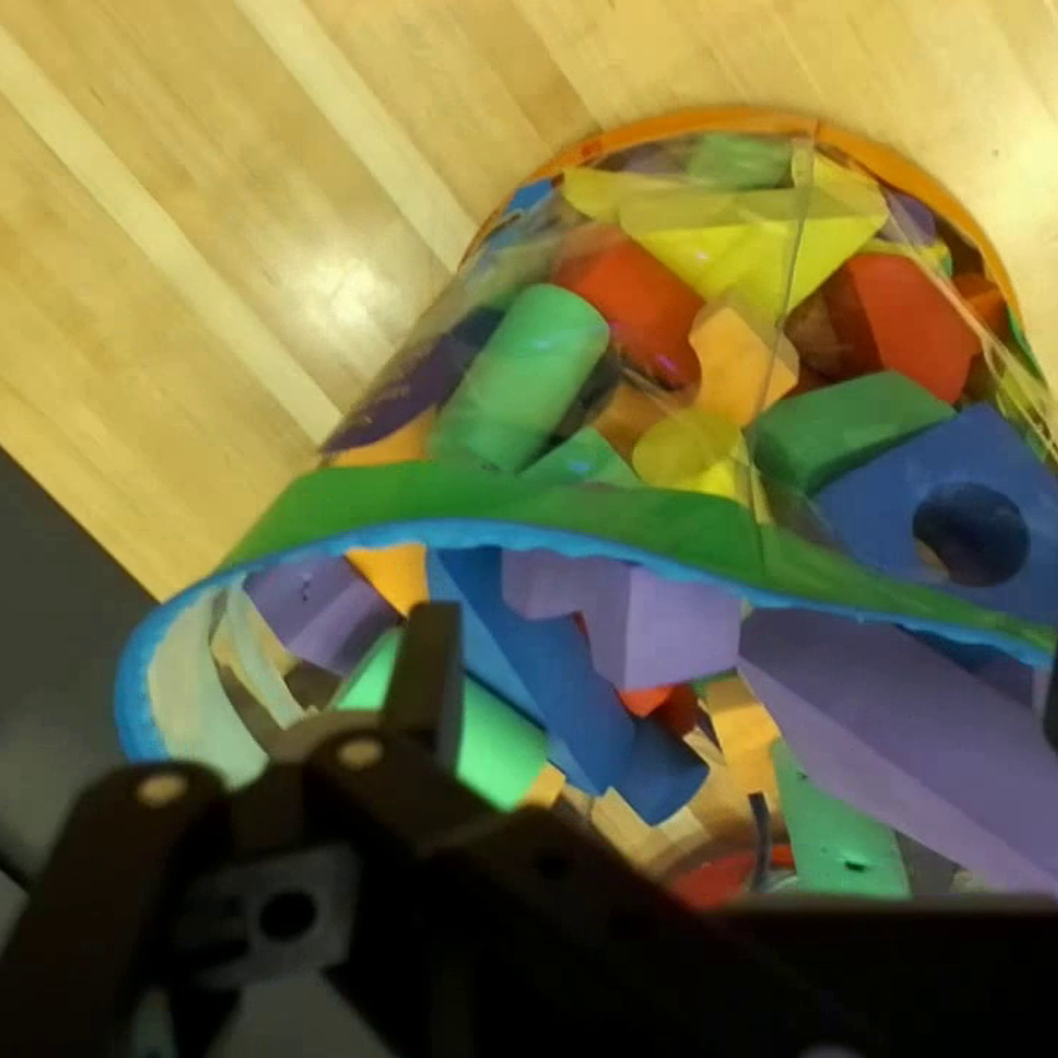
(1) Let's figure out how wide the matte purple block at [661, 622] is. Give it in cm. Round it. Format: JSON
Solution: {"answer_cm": 4}
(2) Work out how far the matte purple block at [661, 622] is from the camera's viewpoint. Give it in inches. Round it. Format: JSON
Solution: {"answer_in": 11}
